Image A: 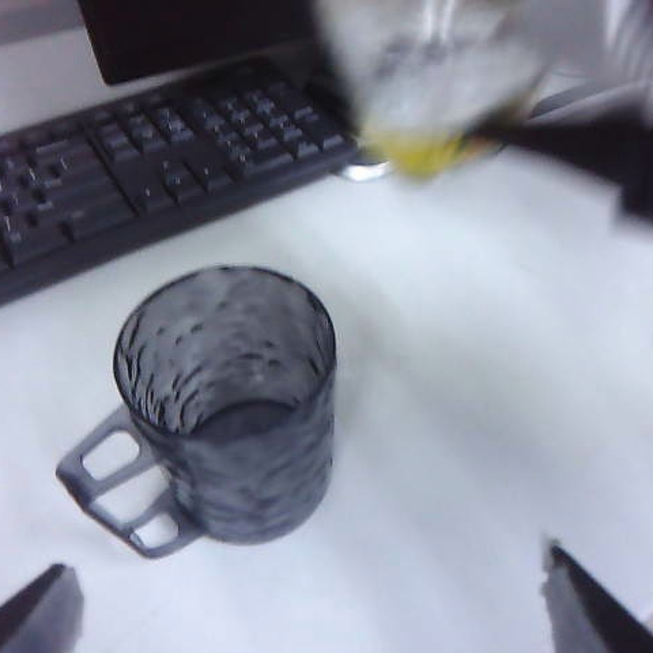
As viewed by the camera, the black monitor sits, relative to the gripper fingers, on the left.
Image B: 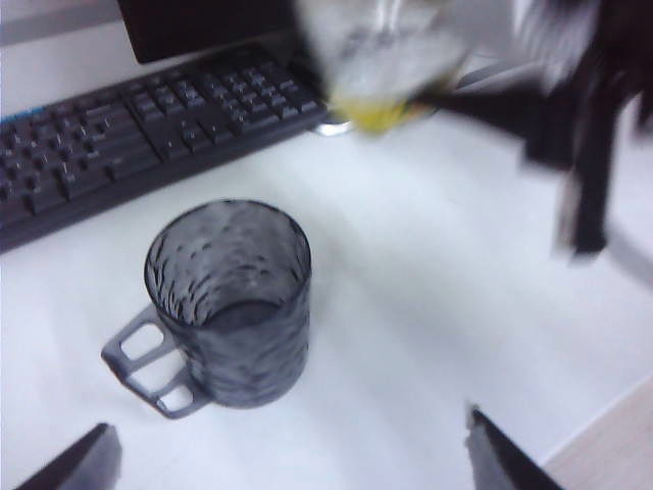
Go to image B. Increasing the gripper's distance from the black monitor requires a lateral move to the right.
